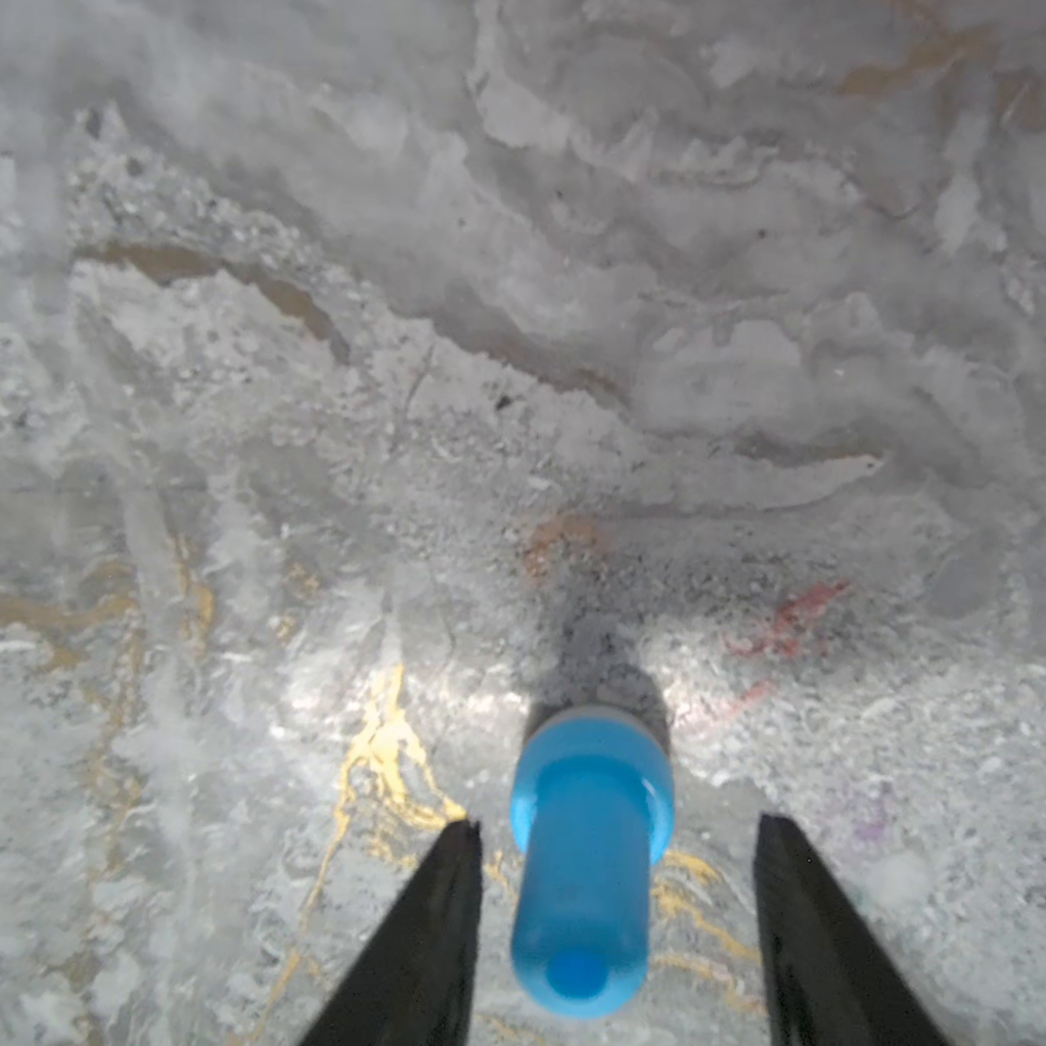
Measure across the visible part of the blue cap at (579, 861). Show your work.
Real span ≈ 1.8 cm
Opposite edges: (526, 861), (655, 861)
Span in pixels = 655 - 526 = 129 px
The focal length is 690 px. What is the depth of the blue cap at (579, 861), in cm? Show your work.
Distance from the camera = focal length × real span / span in pixels = 690 × 1.8 / 129 = 9.6 cm
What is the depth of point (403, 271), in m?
0.10
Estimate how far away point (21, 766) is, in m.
0.12
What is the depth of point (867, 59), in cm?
8.7
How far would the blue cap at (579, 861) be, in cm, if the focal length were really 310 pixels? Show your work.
Distance from the camera = focal length × real span / span in pixels = 310 × 1.8 / 129 = 4.3 cm
